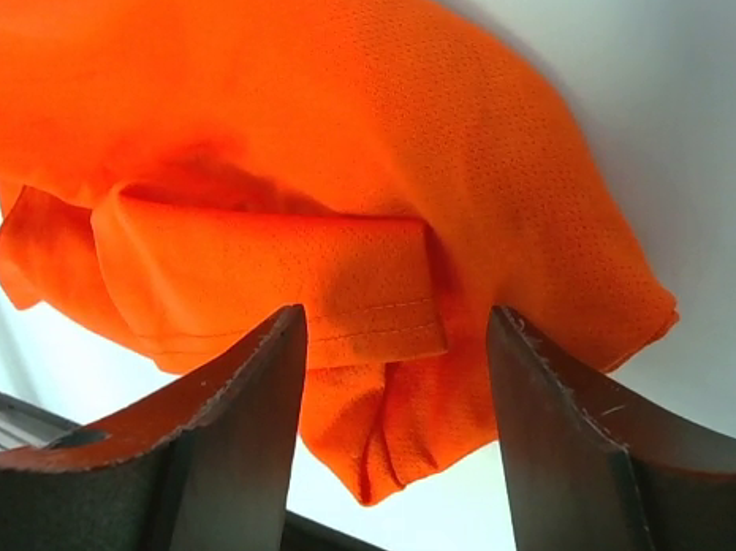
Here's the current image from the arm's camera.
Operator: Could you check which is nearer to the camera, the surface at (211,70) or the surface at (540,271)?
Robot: the surface at (540,271)
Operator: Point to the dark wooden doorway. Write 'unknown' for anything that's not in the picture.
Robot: unknown
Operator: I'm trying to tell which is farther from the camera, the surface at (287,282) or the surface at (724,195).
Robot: the surface at (287,282)
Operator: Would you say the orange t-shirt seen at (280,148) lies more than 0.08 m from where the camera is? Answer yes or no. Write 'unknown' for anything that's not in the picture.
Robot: yes
